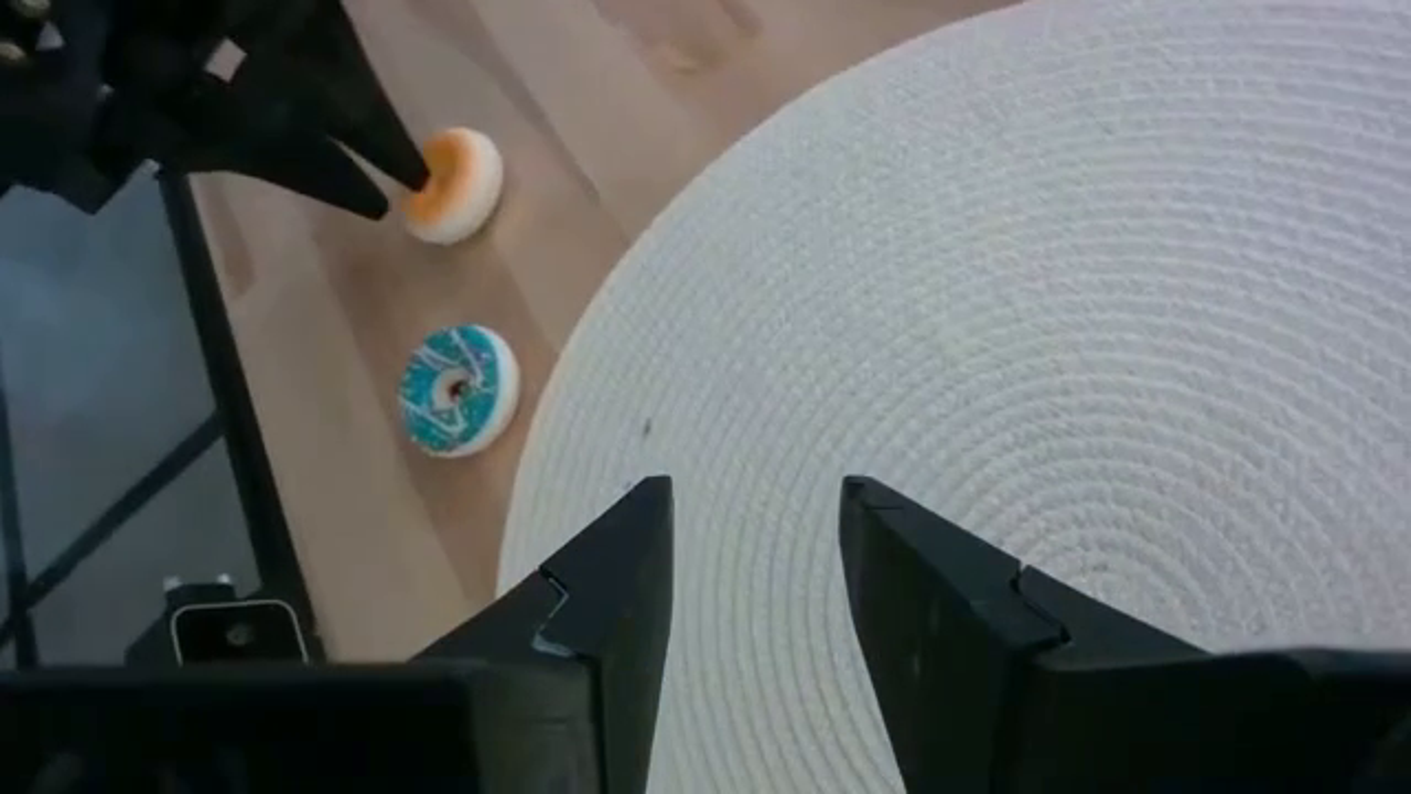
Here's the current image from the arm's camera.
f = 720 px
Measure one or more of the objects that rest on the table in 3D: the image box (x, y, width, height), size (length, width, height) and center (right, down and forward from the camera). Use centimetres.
- blue toy donut: [399, 324, 121, 133]; [4.6, 4.4, 1.7]; [-8.7, -0.1, 26.4] cm

